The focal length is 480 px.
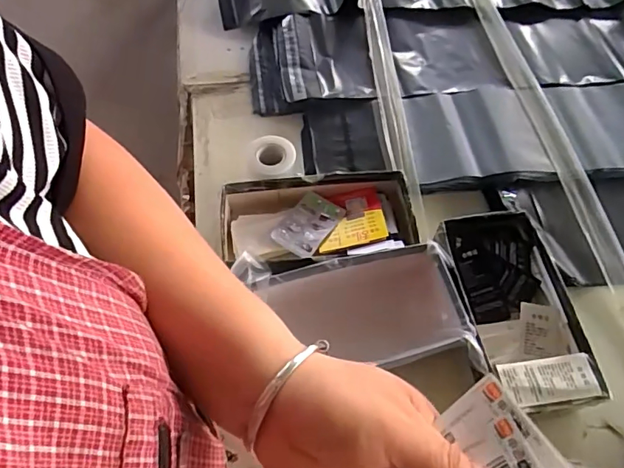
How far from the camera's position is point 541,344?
495 mm

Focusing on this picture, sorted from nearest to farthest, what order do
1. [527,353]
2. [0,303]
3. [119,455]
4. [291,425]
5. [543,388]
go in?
[0,303]
[119,455]
[291,425]
[543,388]
[527,353]

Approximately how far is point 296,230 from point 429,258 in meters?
0.154

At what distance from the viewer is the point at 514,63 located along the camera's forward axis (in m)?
0.702

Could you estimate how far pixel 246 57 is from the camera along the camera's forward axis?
76.4 centimetres

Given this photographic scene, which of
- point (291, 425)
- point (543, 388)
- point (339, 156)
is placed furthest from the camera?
point (339, 156)

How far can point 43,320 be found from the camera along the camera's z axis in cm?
18.8

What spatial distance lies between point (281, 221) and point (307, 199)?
0.045 meters

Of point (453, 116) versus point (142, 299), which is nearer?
point (142, 299)

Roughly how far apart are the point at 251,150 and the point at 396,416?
417 mm

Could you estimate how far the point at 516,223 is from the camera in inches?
21.79

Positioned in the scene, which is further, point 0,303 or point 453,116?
point 453,116

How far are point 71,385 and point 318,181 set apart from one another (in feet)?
1.375

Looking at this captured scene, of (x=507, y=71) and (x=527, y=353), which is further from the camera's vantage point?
(x=507, y=71)

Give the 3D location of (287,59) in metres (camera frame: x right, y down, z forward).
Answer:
(-0.038, -0.271, 0.733)

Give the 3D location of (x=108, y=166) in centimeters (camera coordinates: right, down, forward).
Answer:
(-13.0, -4.3, 30.4)

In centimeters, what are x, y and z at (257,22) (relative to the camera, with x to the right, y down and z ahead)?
(-8.9, -35.0, 78.1)

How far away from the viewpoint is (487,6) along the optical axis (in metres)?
0.792

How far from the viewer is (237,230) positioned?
0.562 metres

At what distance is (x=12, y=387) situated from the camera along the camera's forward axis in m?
0.169

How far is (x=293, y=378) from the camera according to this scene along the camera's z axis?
244 millimetres

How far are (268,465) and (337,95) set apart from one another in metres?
0.554

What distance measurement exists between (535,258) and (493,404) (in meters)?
0.322
